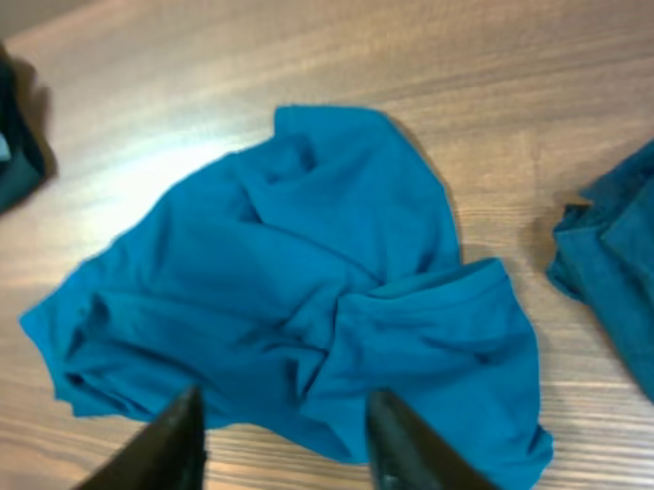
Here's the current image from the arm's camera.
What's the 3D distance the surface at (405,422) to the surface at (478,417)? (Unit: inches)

13.0 inches

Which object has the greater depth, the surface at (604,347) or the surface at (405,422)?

the surface at (604,347)

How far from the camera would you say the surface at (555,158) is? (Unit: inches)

15.5 inches

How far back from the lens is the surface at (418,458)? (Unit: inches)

2.5 inches

